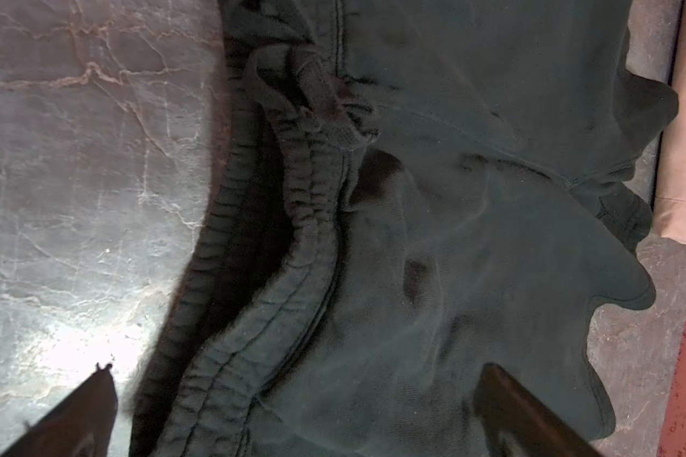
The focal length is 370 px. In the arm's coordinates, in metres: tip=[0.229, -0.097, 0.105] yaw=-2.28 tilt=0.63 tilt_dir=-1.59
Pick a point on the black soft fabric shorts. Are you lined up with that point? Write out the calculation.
Black soft fabric shorts: at (483, 110)
Spot straight below the gripper: (196, 277)
Offset right in the image ≈ 0.181 m
Offset up in the image ≈ 0.080 m
Image right, in the arm's axes = (cos(yaw), sin(yaw)) = (cos(-2.28), sin(-2.28)) = (-0.651, -0.759)
Image up, in the arm's axes = (-sin(yaw), cos(yaw)) = (0.759, -0.651)
Move = offset right × image right + offset up × image up = 0.181 × (-0.651, -0.759) + 0.080 × (0.759, -0.651) = (-0.057, -0.189) m
New position = tip + move = (0.229, -0.097) + (-0.057, -0.189) = (0.172, -0.286) m
Length of the move = √((-0.057)² + (-0.189)²) = 0.197 m
Lined up (within 0.02 m)? 0.197 ≥ 0.02, so no
